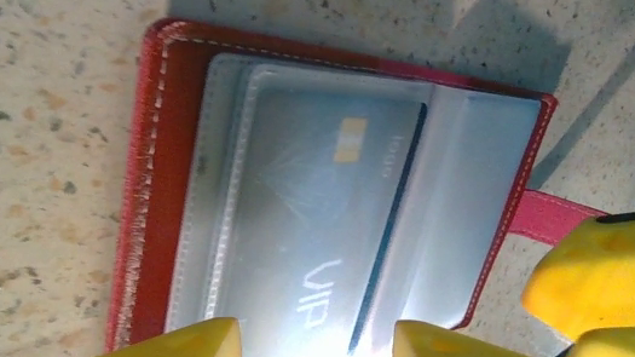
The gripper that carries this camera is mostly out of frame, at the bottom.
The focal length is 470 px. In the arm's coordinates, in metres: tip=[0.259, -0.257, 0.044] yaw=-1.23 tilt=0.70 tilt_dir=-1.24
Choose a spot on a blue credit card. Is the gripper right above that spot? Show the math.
Blue credit card: pixel (310, 196)
Where the gripper would land: (253, 285)
Offset right in the image ≈ 0.017 m
Offset up in the image ≈ 0.018 m
Image right, in the arm's axes = (cos(yaw), sin(yaw)) = (cos(-1.23), sin(-1.23)) = (0.334, -0.942)
Image up, in the arm's axes = (-sin(yaw), cos(yaw)) = (0.942, 0.334)
Move = offset right × image right + offset up × image up = 0.017 × (0.334, -0.942) + 0.018 × (0.942, 0.334) = (0.023, -0.010) m
Goal = tip + move = (0.259, -0.257) + (0.023, -0.010) = (0.282, -0.267) m
Length of the move = √(0.023² + (-0.010)²) = 0.025 m
Lined up (within 0.02 m)? 0.025 ≥ 0.02, so no
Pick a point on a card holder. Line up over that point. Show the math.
Card holder: pixel (156, 136)
Where the gripper would land: (253, 285)
Offset right in the image ≈ -0.015 m
Offset up in the image ≈ 0.040 m
Image right, in the arm's axes = (cos(yaw), sin(yaw)) = (cos(-1.23), sin(-1.23)) = (0.334, -0.942)
Image up, in the arm's axes = (-sin(yaw), cos(yaw)) = (0.942, 0.334)
Move = offset right × image right + offset up × image up = -0.015 × (0.334, -0.942) + 0.040 × (0.942, 0.334) = (0.033, 0.027) m
Goal = tip + move = (0.259, -0.257) + (0.033, 0.027) = (0.292, -0.230) m
Length of the move = √(0.033² + 0.027²) = 0.043 m
Lined up already (within 0.02 m)? 0.043 ≥ 0.02, so no
